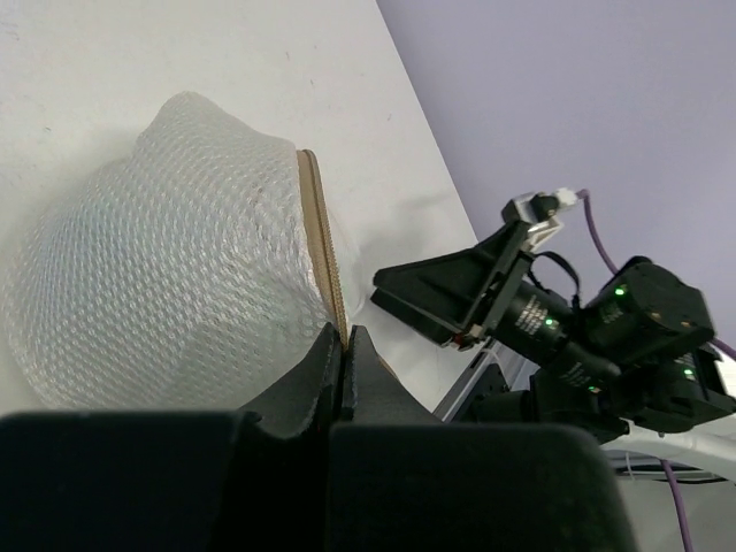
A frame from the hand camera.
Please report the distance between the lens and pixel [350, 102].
about 532 mm
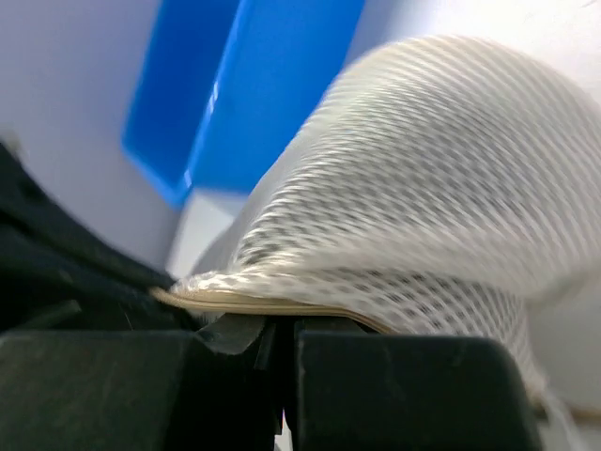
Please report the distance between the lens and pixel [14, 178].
about 129 mm
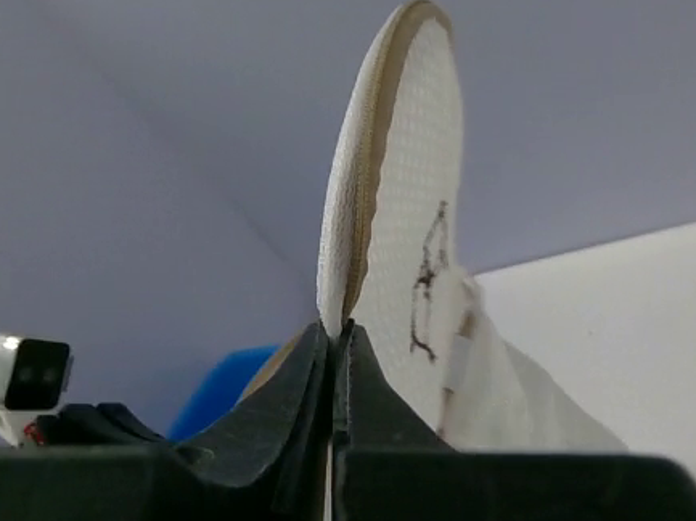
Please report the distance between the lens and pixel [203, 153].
about 973 mm
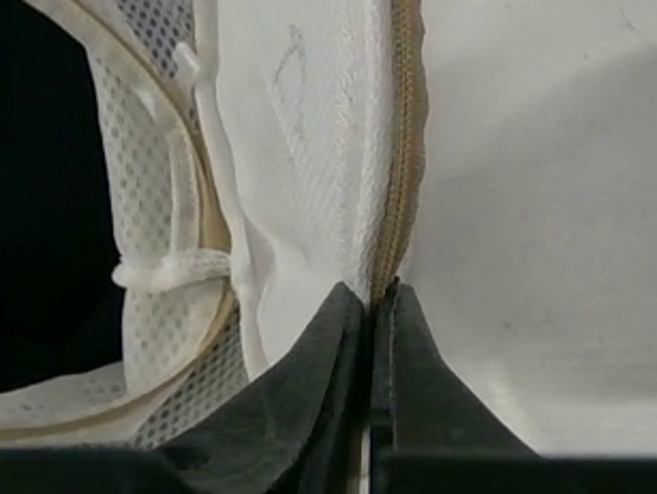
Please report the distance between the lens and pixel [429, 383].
about 97 mm
